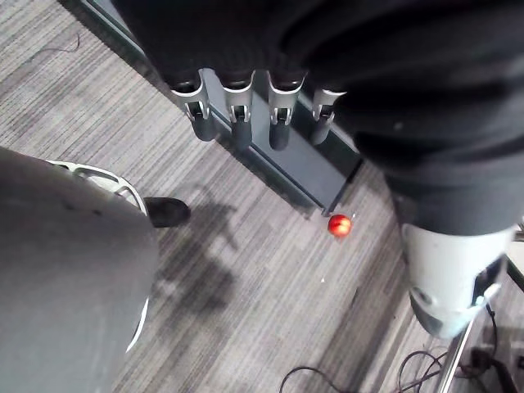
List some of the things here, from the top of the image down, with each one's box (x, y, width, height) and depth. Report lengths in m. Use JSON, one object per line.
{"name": "red ball", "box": [328, 215, 24, 22], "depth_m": 0.671}
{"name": "black cable", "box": [398, 304, 101, 89], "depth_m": 0.873}

